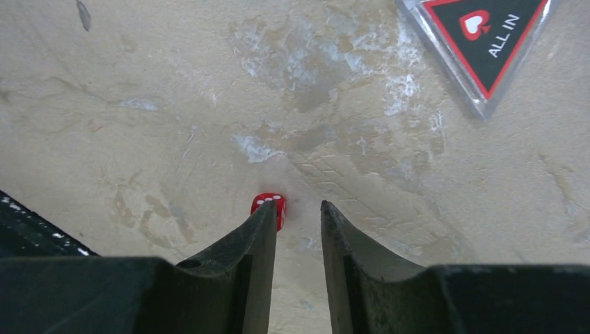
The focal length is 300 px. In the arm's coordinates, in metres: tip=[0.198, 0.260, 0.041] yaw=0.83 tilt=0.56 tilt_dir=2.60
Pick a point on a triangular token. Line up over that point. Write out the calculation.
Triangular token: pixel (484, 26)
Spot straight below the gripper: (304, 201)
Offset right in the picture ≈ 0.080 m
Offset up in the picture ≈ 0.090 m
Picture right, in the arm's axes = (cos(yaw), sin(yaw)) = (cos(0.83), sin(0.83)) = (0.675, 0.738)
Picture up, in the arm's axes = (-sin(yaw), cos(yaw)) = (-0.738, 0.675)
Move = offset right × picture right + offset up × picture up = 0.080 × (0.675, 0.738) + 0.090 × (-0.738, 0.675) = (-0.012, 0.120) m
Goal = tip + move = (0.198, 0.260) + (-0.012, 0.120) = (0.186, 0.380) m
Distance to move = √((-0.012)² + 0.120²) = 0.121 m
Lined up already (within 0.02 m)? 0.121 ≥ 0.02, so no
